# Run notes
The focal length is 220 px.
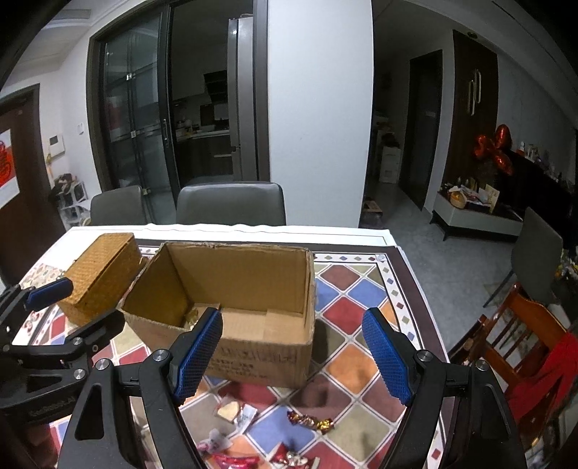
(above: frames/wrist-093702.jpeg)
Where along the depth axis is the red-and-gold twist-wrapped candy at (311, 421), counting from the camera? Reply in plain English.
The camera sees the red-and-gold twist-wrapped candy at (311, 421) at a depth of 219 millimetres.
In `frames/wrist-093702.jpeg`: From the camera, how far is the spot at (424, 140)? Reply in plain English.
The z-distance from the camera to the spot at (424, 140) is 2220 millimetres.
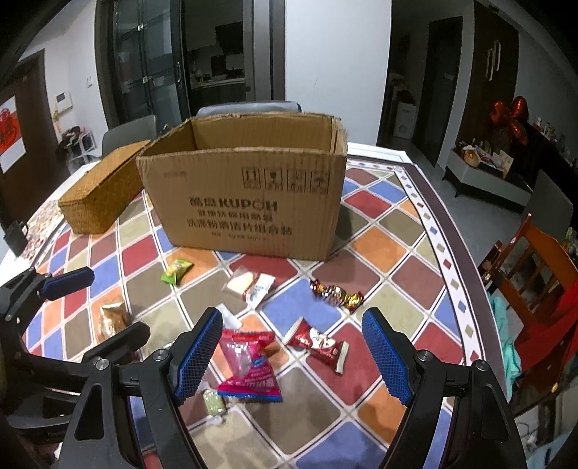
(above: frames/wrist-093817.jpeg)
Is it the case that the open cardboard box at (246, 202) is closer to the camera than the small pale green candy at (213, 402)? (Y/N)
N
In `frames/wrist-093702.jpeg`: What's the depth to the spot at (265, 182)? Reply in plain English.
The distance from the camera to the spot at (265, 182) is 665 millimetres.
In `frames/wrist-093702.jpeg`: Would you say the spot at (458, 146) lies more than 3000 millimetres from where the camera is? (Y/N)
N
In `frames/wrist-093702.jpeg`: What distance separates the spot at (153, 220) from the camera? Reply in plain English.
The spot at (153, 220) lies at roughly 1650 millimetres from the camera.
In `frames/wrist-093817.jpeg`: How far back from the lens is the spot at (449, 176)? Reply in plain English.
Looking through the camera, the spot at (449, 176) is about 1893 millimetres away.
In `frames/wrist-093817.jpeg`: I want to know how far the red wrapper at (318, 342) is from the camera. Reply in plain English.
The red wrapper at (318, 342) appears at a camera distance of 195 millimetres.
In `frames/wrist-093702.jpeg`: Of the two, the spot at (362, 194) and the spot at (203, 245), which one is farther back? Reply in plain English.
As for the spot at (362, 194) and the spot at (203, 245), the farther away is the spot at (362, 194).
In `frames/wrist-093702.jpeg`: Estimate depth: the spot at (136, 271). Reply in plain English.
The depth of the spot at (136, 271) is 464 millimetres.
